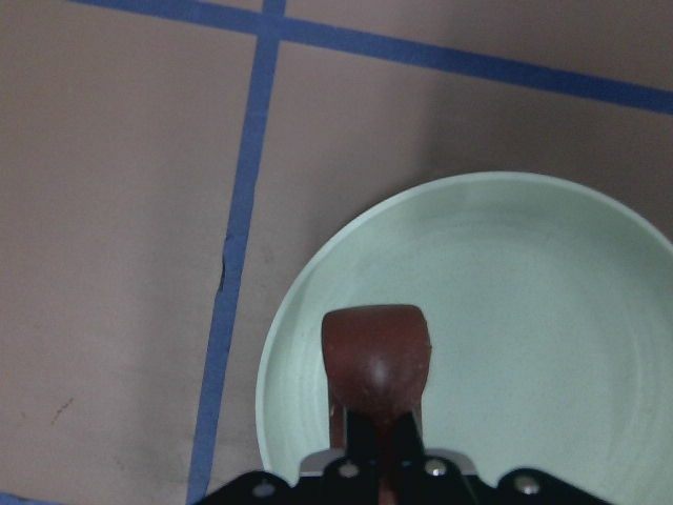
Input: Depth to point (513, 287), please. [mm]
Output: 221 millimeters.
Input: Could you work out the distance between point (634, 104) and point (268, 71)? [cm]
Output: 16.3 centimeters.
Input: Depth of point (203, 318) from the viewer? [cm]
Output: 22.6 centimeters.
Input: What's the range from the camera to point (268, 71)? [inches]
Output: 8.4 inches.
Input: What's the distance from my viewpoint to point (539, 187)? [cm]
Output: 19.6 centimeters.
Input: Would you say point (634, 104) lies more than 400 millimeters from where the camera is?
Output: No.
